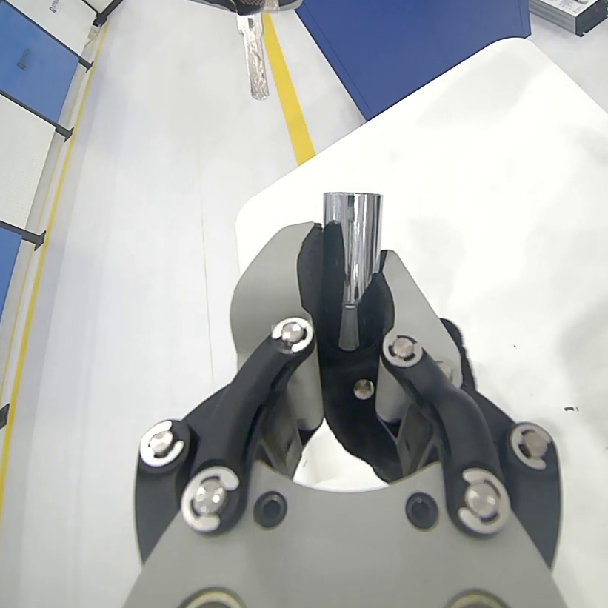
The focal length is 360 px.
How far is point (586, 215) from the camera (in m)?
0.401
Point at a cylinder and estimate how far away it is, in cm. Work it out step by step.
Location: (357, 214)
Edges: (352, 193), (352, 349)
Size in pixels = 349 - 193 = 156 px
Physical size ≈ 4.8 cm
Distance from the camera = focal length × physical size / size in pixels = 360 × 4.8 / 156 = 11.1 cm
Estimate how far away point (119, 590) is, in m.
1.250
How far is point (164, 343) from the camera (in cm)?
161.1
